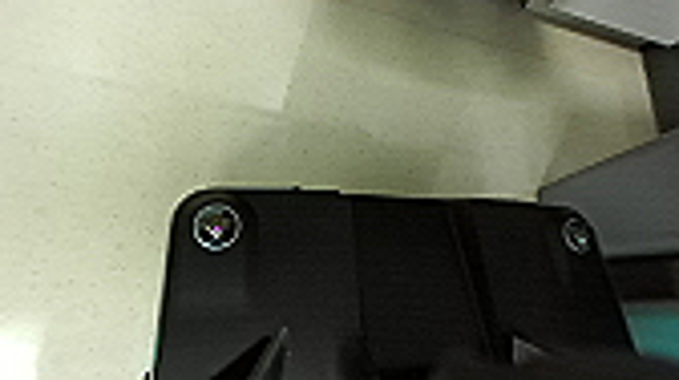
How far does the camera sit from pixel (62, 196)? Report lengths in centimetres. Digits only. 66.0
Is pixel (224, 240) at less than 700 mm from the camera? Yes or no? yes
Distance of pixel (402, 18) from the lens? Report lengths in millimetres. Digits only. 1014
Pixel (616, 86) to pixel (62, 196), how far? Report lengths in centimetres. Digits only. 153.3
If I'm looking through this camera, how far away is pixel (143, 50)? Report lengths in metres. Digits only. 0.784
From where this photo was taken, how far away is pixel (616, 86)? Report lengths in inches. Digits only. 46.9
